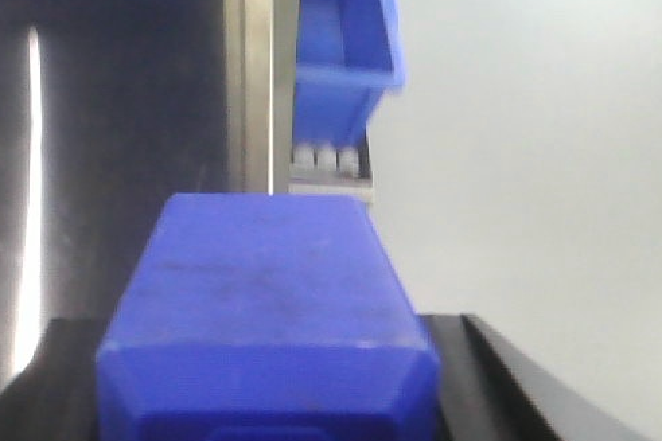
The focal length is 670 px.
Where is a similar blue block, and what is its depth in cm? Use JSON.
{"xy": [268, 365], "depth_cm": 7.8}
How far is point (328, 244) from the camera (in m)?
0.11
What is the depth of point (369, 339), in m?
0.08
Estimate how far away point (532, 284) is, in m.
1.15
